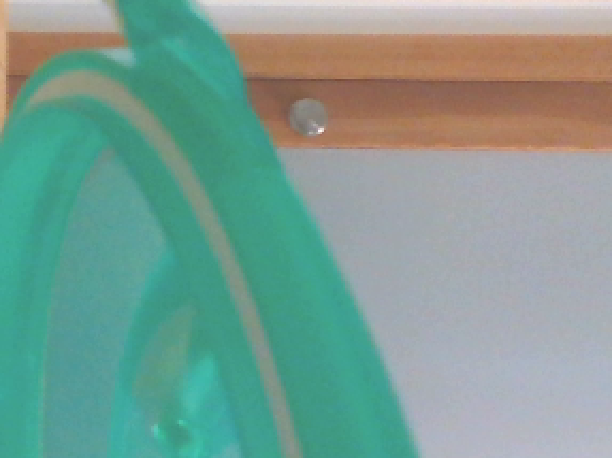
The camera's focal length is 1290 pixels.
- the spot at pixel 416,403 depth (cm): 257.9
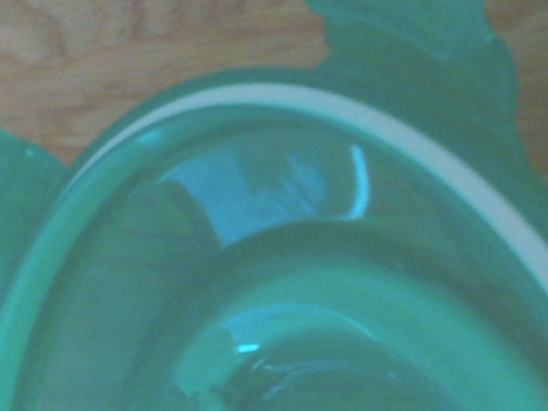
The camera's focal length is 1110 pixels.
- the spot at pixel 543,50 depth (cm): 15.9
